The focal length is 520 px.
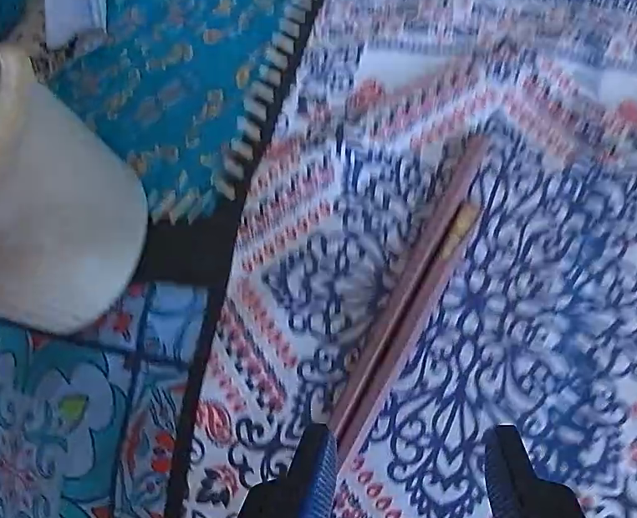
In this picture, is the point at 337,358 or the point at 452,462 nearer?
the point at 452,462

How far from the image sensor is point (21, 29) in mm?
326

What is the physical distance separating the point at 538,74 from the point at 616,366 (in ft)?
0.388

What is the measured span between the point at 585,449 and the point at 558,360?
0.099 ft

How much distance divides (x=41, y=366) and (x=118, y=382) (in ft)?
0.162

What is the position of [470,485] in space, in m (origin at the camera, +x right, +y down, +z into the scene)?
(0.045, 0.069, 0.142)

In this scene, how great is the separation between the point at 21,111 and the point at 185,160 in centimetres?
9.0

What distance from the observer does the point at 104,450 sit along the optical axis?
187 mm

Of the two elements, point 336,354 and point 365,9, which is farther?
point 365,9

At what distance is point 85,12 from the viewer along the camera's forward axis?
0.276 metres

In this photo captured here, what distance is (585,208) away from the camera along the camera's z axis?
160 millimetres

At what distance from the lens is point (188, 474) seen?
0.564 feet

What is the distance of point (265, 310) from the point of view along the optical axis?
184 millimetres

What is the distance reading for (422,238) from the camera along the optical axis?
17.5 centimetres

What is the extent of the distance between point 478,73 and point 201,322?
0.146 metres

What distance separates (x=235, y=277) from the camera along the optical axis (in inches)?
7.62

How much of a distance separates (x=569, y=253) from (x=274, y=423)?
0.115m

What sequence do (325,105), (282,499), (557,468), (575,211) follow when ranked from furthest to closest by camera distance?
1. (325,105)
2. (575,211)
3. (557,468)
4. (282,499)

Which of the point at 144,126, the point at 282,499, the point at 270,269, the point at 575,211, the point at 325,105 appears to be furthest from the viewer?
the point at 144,126

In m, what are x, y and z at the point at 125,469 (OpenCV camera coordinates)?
(-0.078, 0.079, 0.180)

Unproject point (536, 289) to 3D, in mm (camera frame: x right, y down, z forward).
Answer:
(71, 9, 157)

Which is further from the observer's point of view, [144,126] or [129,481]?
[144,126]

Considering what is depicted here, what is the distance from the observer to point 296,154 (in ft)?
0.662
